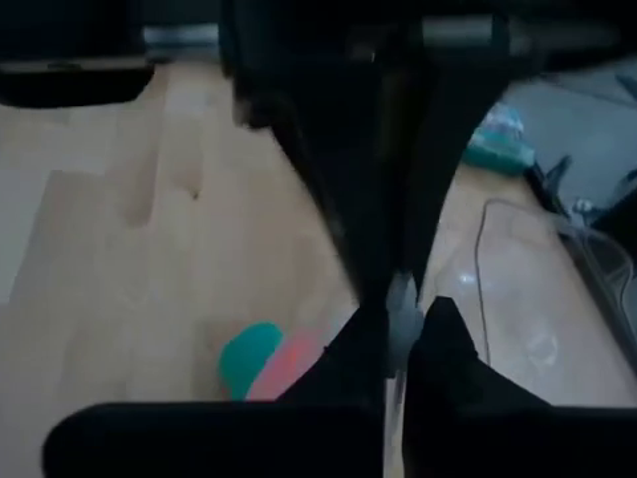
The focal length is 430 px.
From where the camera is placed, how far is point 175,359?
32.7cm

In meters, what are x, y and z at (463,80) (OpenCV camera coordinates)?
(0.033, -0.036, 0.097)

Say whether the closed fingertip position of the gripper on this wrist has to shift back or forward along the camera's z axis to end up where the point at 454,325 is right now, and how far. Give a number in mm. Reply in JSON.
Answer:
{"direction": "back", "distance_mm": 18}

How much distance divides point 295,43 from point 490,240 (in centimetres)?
49.3

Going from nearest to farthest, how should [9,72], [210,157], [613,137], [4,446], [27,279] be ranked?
1. [9,72]
2. [4,446]
3. [27,279]
4. [210,157]
5. [613,137]

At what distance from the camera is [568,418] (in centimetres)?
3.3

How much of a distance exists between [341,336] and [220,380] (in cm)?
27.3

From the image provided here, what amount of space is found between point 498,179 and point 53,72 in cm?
61.5

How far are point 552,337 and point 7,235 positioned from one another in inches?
20.77

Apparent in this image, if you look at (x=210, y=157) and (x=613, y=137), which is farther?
(x=613, y=137)

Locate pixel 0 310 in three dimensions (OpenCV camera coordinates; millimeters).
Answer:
(-223, 50, 311)

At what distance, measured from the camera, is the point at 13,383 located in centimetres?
28.6

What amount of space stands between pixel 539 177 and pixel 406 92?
0.62 metres

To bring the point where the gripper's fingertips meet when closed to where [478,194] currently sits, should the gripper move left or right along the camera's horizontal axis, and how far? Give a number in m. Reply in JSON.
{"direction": "right", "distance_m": 0.204}

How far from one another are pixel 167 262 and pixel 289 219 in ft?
0.42

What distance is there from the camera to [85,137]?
1.406 ft

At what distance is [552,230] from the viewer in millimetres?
588

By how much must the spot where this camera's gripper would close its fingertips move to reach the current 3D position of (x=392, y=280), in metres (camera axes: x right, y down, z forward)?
(0.004, -0.008, 0.009)

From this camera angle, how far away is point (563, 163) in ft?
2.13

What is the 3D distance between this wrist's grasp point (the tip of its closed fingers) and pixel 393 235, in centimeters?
2.1

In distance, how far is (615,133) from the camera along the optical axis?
10.115 feet

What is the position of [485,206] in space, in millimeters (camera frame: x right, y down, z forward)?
(225, -44, 570)

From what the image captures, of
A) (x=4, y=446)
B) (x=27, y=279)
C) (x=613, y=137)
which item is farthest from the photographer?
(x=613, y=137)

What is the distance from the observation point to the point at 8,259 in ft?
1.10

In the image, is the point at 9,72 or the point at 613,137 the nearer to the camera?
the point at 9,72

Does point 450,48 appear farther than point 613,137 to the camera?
No

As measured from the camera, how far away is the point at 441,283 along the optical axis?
45.9cm
